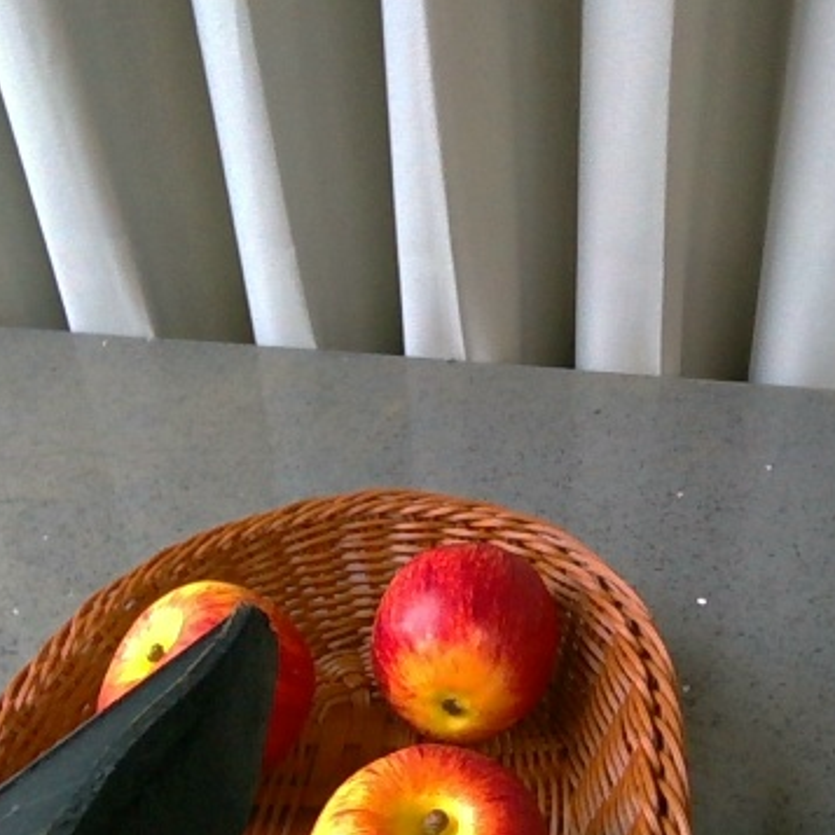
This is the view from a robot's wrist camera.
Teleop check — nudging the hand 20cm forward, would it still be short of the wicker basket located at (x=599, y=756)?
no

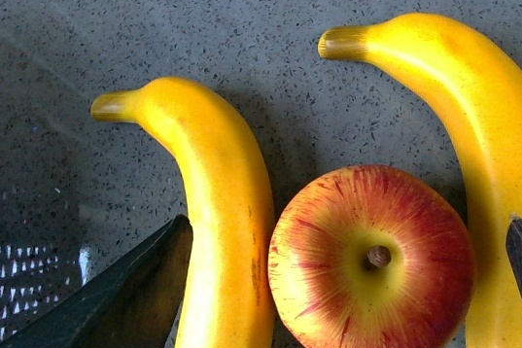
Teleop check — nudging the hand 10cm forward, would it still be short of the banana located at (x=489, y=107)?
no

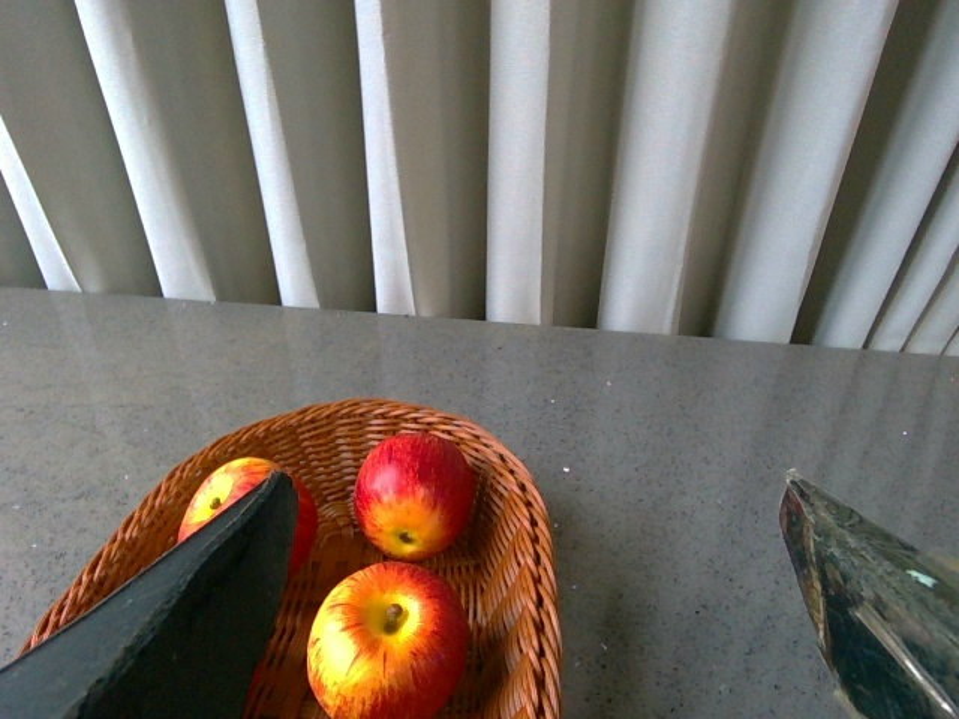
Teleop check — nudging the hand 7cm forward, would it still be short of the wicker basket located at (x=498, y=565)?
yes

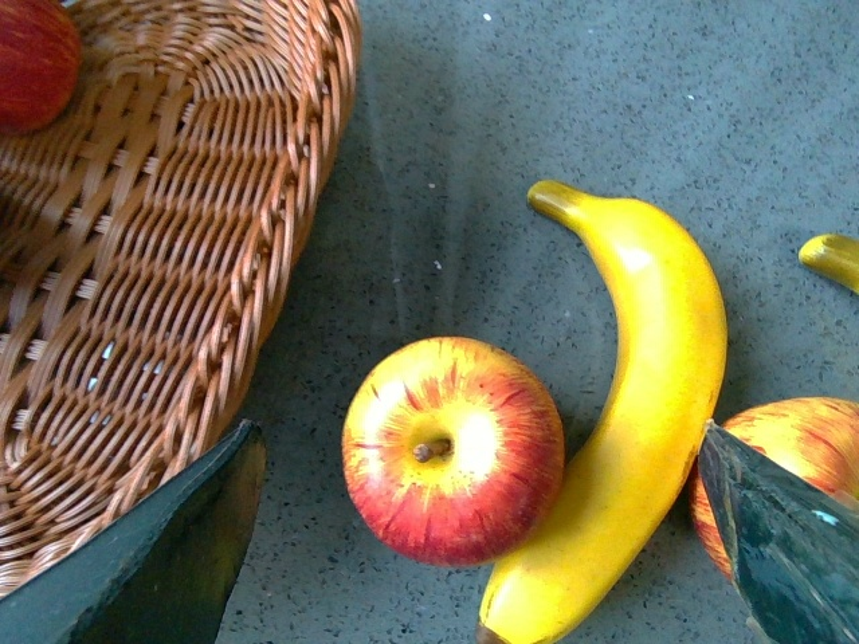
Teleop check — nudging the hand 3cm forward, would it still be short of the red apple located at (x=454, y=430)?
yes

